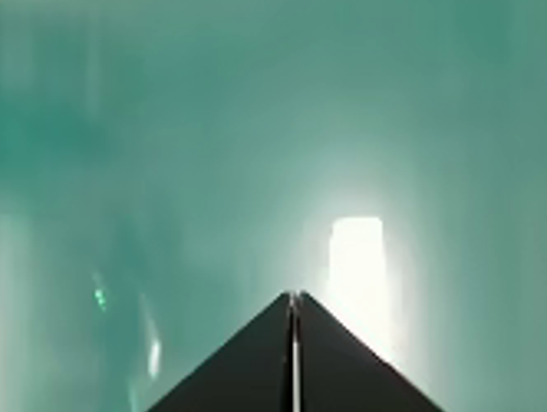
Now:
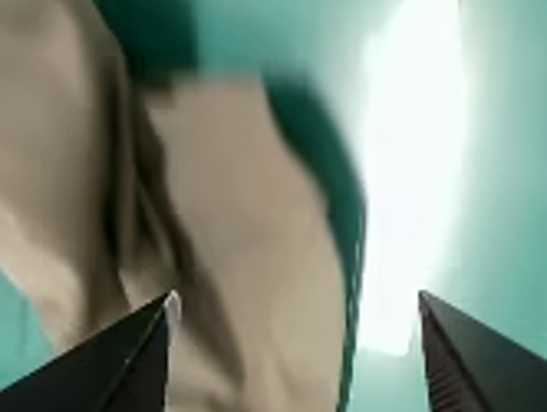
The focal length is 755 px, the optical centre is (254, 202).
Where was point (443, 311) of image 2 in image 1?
on the gripper
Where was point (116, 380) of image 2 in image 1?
on the gripper
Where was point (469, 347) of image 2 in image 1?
on the gripper
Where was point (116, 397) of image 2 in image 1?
on the gripper
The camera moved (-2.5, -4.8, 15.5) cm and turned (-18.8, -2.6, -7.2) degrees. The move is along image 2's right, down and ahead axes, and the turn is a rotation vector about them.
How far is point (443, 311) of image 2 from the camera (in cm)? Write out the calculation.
In image 1: it moves with the camera, so can't triangulate
Depth ≈ 15.3 cm
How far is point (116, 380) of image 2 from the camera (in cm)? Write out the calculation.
In image 1: it moves with the camera, so can't triangulate
Depth ≈ 12.9 cm
